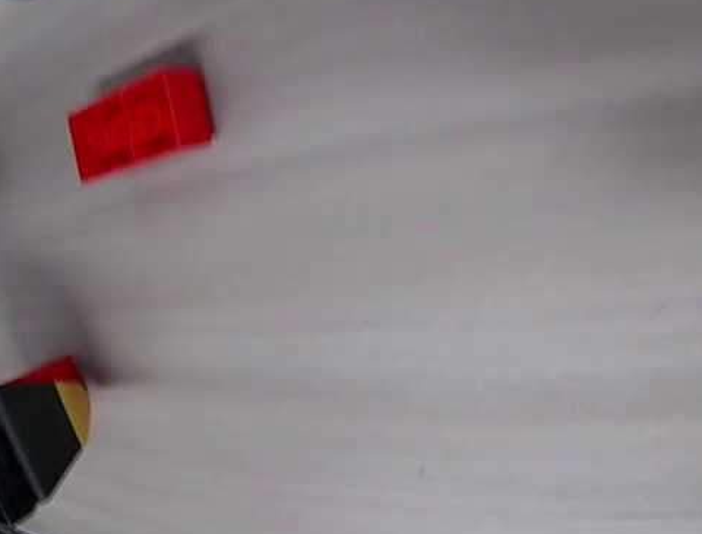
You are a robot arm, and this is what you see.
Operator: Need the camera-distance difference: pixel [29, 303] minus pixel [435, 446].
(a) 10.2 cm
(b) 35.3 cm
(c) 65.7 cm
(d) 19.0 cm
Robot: a
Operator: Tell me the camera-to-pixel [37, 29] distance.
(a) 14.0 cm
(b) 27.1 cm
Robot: b
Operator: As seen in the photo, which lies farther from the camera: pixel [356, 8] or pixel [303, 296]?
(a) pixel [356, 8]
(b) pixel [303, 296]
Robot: b
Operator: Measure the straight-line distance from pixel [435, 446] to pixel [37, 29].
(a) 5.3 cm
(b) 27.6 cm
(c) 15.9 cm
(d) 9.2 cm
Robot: b
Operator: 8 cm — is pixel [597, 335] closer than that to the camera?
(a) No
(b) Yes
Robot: a
